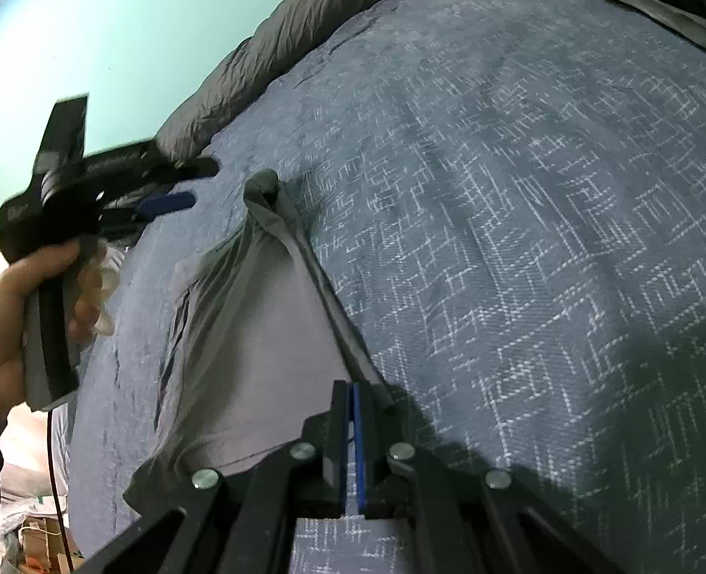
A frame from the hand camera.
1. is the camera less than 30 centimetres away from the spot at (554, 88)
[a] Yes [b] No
[a] Yes
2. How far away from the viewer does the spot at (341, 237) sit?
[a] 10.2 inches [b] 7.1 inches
[b] 7.1 inches
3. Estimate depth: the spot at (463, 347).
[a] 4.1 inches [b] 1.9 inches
[a] 4.1 inches
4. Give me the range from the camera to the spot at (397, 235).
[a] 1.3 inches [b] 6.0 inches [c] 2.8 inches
[b] 6.0 inches
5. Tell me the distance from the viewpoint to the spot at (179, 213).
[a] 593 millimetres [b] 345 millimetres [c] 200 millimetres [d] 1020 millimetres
[a] 593 millimetres
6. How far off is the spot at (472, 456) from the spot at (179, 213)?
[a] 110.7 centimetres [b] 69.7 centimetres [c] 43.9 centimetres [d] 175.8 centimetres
[b] 69.7 centimetres
